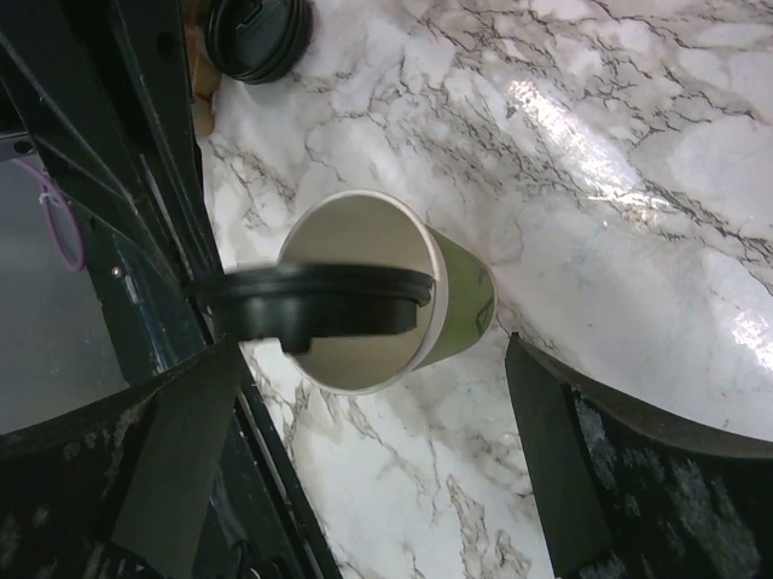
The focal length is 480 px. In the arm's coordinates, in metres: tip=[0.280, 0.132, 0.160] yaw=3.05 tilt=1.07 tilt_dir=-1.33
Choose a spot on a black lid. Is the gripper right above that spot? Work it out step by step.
Black lid: at (291, 302)
Going straight down, the gripper lands at: (430, 351)
Offset right in the image ≈ -0.015 m
Offset up in the image ≈ 0.016 m
Image right, in the arm's axes = (cos(yaw), sin(yaw)) = (cos(3.05), sin(3.05)) = (-0.996, 0.091)
Image up, in the arm's axes = (-sin(yaw), cos(yaw)) = (-0.091, -0.996)
Move = offset right × image right + offset up × image up = -0.015 × (-0.996, 0.091) + 0.016 × (-0.091, -0.996) = (0.013, -0.017) m
Target = tip + move = (0.280, 0.132) + (0.013, -0.017) = (0.293, 0.115) m
Length of the move = √(0.013² + (-0.017)²) = 0.021 m
Lined up (within 0.02 m)? 0.021 ≥ 0.02, so no
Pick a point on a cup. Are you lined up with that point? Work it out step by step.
Cup: at (366, 228)
Going straight down, the gripper lands at: (430, 351)
Offset right in the image ≈ -0.041 m
Offset up in the image ≈ 0.057 m
Image right, in the arm's axes = (cos(yaw), sin(yaw)) = (cos(3.05), sin(3.05)) = (-0.996, 0.091)
Image up, in the arm's axes = (-sin(yaw), cos(yaw)) = (-0.091, -0.996)
Move = offset right × image right + offset up × image up = -0.041 × (-0.996, 0.091) + 0.057 × (-0.091, -0.996) = (0.036, -0.061) m
Target = tip + move = (0.280, 0.132) + (0.036, -0.061) = (0.316, 0.071) m
Length of the move = √(0.036² + (-0.061)²) = 0.071 m
Lined up (within 0.02 m)? 0.071 ≥ 0.02, so no
